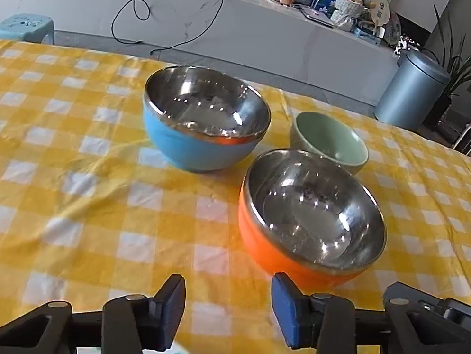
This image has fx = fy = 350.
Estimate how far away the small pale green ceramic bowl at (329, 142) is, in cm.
41.6
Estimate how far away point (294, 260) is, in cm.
23.5
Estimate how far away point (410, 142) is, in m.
0.599
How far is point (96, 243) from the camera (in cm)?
27.1
